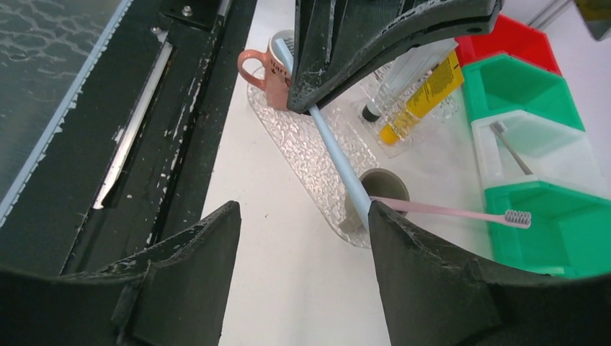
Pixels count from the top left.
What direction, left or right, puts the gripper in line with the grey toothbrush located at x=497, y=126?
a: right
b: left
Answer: a
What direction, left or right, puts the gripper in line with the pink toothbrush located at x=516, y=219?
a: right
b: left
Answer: a
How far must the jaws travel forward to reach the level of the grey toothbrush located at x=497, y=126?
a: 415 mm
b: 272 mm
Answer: b
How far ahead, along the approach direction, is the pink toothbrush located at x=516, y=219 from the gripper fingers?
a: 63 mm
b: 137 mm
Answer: a
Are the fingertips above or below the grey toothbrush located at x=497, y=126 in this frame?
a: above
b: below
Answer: b
